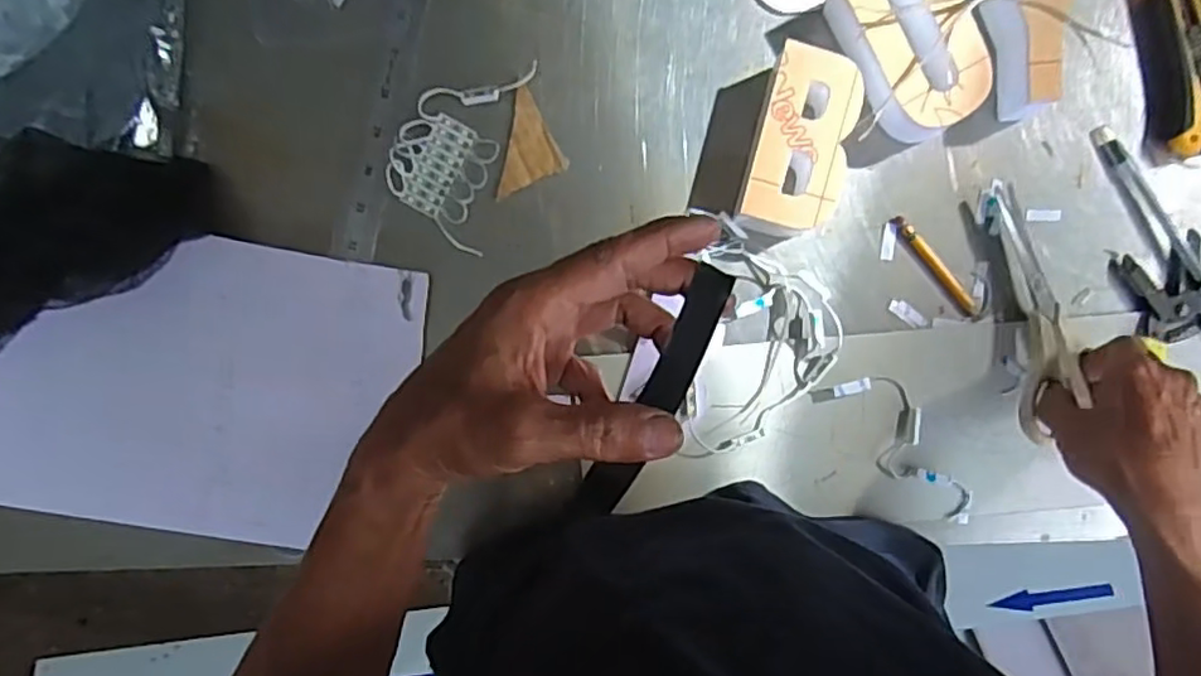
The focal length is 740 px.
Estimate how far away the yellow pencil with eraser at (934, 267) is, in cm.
52.3
